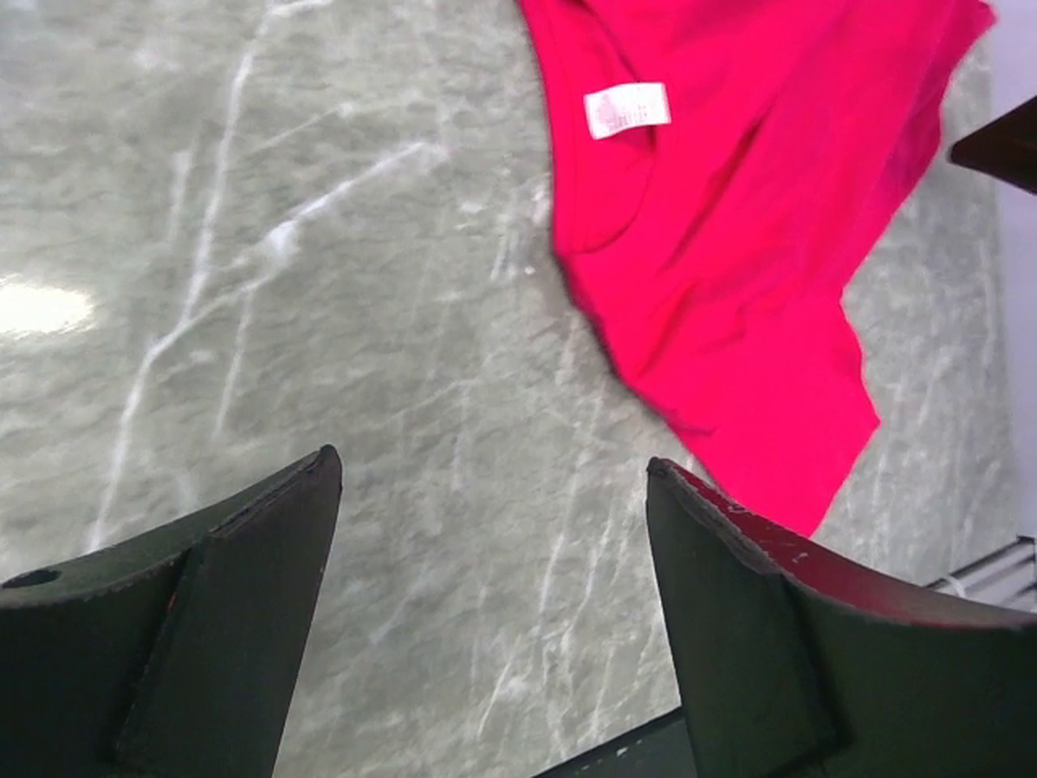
The span of the small white label from edge to edge is 1 inch.
Relative to the camera, the cloth sits at a depth of 15 inches.
